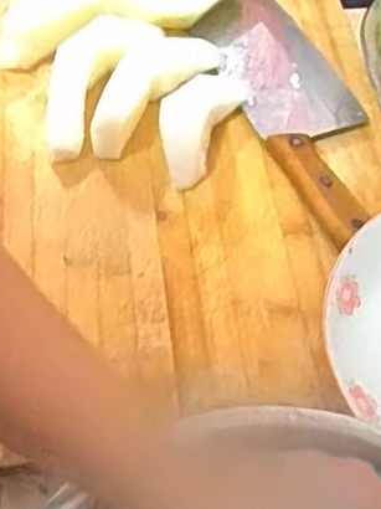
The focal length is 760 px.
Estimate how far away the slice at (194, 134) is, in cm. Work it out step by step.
Endpoints: (234, 77), (174, 188)
True size ~ 9.7 cm
Size in the image = sqrt((234 - 174)**2 + (188 - 77)**2) = 126 px
Depth = focal length * true size / size in the image = 760 * 9.7 / 126 = 58.5 cm
